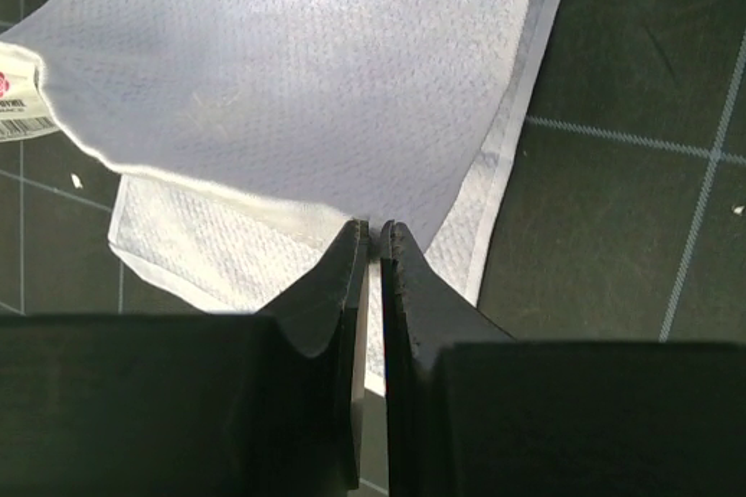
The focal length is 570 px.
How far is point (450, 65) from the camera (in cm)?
23.4
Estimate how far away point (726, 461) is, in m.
0.029
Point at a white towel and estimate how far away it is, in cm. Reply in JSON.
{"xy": [294, 32], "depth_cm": 25.8}
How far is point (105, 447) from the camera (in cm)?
2.9
